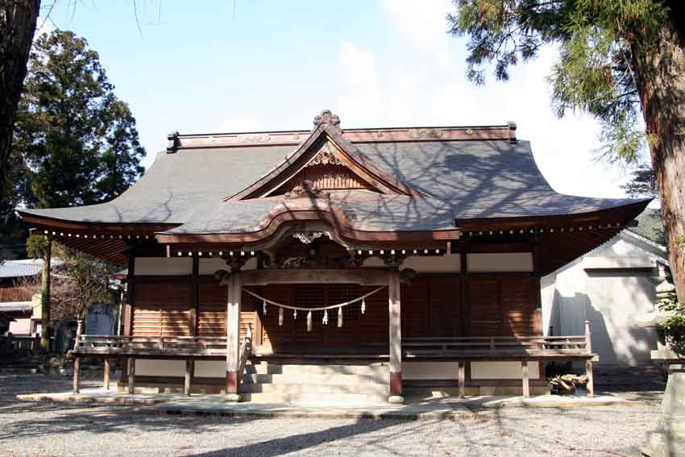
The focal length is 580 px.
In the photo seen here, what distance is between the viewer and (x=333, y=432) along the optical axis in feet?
28.6

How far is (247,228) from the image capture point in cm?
1139

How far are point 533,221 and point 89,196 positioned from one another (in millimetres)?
23260

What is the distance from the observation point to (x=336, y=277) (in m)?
11.8

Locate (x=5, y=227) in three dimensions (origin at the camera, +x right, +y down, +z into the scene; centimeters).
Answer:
(-1981, -5, 3431)

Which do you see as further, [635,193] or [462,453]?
[635,193]

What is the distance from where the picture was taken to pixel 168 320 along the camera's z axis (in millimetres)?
14078

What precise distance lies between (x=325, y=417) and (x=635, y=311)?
1782 cm

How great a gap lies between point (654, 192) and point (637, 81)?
21.8 m

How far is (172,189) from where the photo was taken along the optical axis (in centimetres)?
1630

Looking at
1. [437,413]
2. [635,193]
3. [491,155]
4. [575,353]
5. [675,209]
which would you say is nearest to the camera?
[675,209]

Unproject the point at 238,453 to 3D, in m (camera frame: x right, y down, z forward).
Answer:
(-1.27, 2.77, 7.19)

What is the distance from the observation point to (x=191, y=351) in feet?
42.3

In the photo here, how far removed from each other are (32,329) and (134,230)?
26.9m

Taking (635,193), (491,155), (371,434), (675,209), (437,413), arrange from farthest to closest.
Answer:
(635,193), (491,155), (437,413), (371,434), (675,209)

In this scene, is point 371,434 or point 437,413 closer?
point 371,434

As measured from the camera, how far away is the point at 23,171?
2844cm

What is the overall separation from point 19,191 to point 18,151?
8.85 m

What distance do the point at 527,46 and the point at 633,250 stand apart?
16429 millimetres

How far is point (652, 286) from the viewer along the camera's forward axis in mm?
23484

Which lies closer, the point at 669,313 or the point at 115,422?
the point at 669,313

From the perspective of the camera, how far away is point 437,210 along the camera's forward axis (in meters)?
12.5

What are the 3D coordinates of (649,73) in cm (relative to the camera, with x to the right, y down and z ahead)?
(354, -179, 675)
